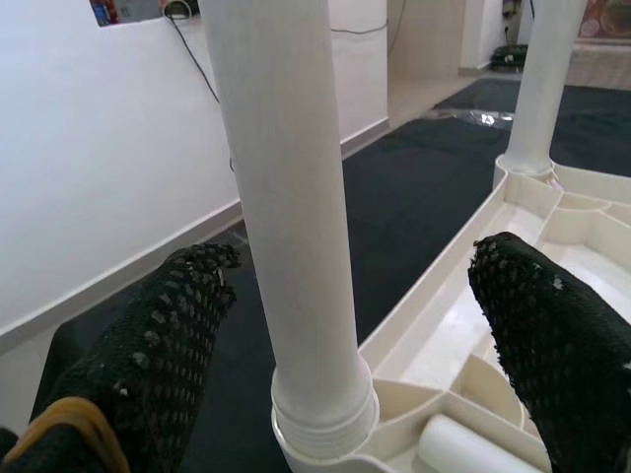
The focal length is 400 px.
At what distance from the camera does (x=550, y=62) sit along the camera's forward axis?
0.34 m

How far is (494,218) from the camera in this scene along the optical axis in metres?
0.36

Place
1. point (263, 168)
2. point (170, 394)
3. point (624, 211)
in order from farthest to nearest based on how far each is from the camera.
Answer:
point (624, 211) > point (263, 168) > point (170, 394)

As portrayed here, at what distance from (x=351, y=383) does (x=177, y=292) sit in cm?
12.8

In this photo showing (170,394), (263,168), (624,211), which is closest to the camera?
(170,394)

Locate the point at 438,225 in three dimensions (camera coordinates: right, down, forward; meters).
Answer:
(0.121, -0.010, 0.389)

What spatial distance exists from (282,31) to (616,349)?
105 mm

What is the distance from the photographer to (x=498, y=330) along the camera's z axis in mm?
88

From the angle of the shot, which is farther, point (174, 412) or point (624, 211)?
point (624, 211)

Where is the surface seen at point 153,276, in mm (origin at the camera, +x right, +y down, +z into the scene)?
(-33, 8, 80)

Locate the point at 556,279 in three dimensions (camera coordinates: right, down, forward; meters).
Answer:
(0.046, 0.008, 0.076)

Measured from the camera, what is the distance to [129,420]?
0.06 metres

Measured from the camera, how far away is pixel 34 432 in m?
0.05

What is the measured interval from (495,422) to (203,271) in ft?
0.53

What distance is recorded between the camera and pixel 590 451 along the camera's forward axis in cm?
6.3

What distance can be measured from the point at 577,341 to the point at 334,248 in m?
0.09

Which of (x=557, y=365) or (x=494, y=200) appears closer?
(x=557, y=365)

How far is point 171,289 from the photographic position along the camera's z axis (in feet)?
0.24

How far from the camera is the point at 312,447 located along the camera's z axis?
0.585 feet

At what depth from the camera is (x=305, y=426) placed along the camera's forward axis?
18.0 centimetres

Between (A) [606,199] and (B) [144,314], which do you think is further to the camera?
(A) [606,199]

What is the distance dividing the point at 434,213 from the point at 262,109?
319mm
